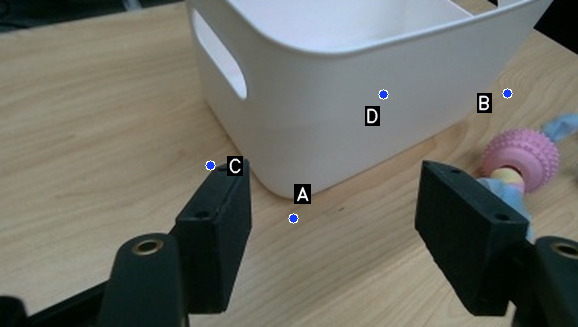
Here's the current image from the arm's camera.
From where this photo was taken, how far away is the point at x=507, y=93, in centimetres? 39.3
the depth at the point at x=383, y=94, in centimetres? 20.2
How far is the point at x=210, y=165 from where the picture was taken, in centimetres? 28.7
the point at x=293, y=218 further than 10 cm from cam yep
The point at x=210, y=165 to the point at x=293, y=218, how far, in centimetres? 8.4
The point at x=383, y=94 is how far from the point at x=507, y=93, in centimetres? 28.5
